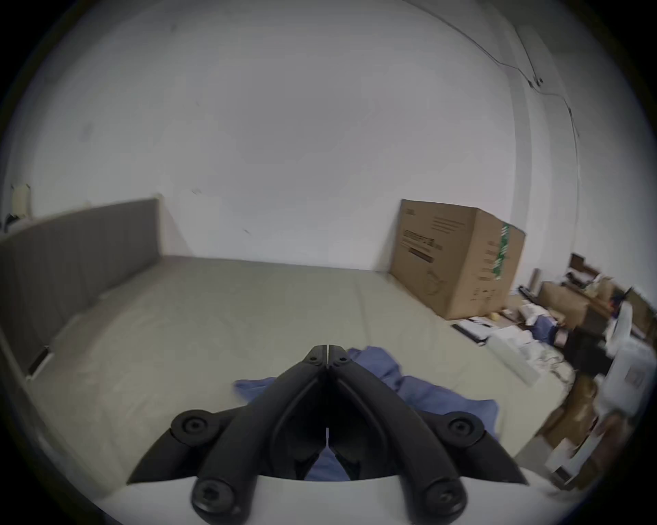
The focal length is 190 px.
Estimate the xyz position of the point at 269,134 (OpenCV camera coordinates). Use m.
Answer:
(-0.331, -0.720, 0.899)

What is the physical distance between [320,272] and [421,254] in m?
0.572

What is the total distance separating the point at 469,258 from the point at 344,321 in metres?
0.563

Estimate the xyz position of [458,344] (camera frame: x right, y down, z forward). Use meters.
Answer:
(0.471, 0.295, 0.564)

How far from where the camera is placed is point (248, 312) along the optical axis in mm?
622

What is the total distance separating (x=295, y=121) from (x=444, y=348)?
4.226 feet

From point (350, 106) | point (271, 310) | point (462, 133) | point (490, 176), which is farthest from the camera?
point (490, 176)

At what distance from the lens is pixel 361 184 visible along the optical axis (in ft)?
3.568

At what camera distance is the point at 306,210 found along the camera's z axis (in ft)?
3.549

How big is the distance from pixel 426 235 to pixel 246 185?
3.315 feet

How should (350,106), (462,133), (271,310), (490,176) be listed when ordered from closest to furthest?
(271,310)
(350,106)
(462,133)
(490,176)

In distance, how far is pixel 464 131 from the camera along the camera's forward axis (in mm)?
1047

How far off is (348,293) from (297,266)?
0.406 m

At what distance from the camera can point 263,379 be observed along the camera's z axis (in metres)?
0.376

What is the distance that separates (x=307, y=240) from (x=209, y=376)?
0.900 meters

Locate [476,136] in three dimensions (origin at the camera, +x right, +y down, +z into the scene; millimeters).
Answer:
(1233, -1057, 1075)

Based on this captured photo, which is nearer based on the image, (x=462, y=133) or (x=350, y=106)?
(x=350, y=106)

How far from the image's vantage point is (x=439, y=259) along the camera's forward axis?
81.8 centimetres

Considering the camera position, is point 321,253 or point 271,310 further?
point 321,253

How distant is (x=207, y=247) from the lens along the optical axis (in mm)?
1027

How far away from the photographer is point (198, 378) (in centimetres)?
32.4

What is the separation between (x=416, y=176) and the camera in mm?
1116
